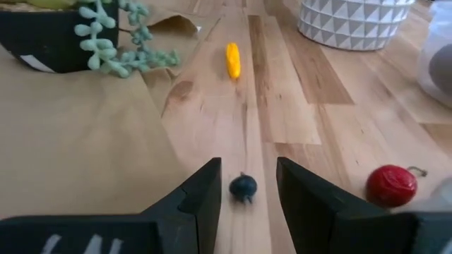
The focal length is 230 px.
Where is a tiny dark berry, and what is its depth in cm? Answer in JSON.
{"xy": [244, 184], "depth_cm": 12.2}
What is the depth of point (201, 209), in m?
0.063
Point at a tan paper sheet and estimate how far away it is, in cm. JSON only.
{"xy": [88, 159], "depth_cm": 13.7}
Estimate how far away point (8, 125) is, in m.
0.153
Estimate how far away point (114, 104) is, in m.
0.173
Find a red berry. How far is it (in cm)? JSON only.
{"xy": [391, 184], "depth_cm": 11.8}
